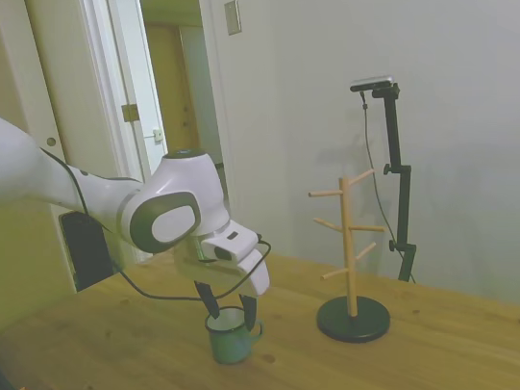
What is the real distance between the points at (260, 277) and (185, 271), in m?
0.173
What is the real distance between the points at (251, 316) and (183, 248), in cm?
17.6
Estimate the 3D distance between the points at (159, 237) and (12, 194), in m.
0.189
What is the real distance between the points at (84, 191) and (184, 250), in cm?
20.8
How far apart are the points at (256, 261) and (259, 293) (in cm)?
5.5
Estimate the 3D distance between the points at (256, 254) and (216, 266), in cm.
8.3
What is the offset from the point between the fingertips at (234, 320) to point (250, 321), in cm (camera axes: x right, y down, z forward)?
3.2, -1.3, -4.4
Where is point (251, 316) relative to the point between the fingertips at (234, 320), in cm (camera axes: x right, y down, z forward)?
3.4, -2.2, -4.5
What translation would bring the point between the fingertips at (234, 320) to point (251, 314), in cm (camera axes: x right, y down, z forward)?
3.4, -2.6, -4.7
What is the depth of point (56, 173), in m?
0.534
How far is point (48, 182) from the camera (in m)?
0.524
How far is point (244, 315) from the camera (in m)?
0.684
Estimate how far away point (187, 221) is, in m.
0.557
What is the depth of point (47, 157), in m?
0.506
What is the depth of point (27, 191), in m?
0.445
